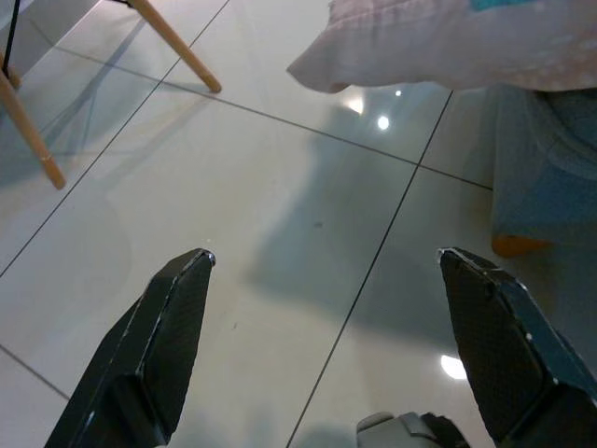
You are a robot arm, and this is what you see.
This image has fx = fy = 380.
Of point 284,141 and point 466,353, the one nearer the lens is point 466,353.
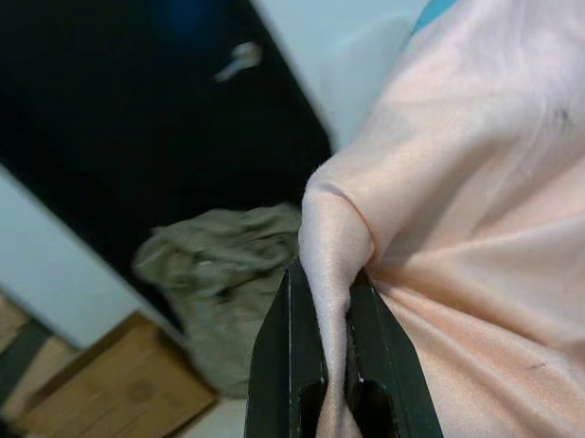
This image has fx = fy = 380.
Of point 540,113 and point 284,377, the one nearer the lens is point 284,377.
